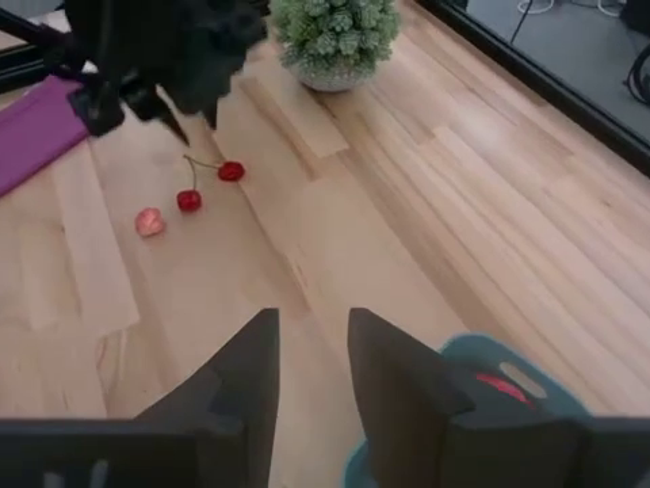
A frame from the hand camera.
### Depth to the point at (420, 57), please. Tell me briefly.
About 61.3 cm.

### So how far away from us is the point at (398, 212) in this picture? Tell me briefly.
45.9 cm.

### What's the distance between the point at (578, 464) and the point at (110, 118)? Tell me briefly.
I get 38.1 cm.

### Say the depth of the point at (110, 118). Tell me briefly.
The depth is 34.3 cm.

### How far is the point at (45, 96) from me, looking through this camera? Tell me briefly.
It's 52.2 cm away.

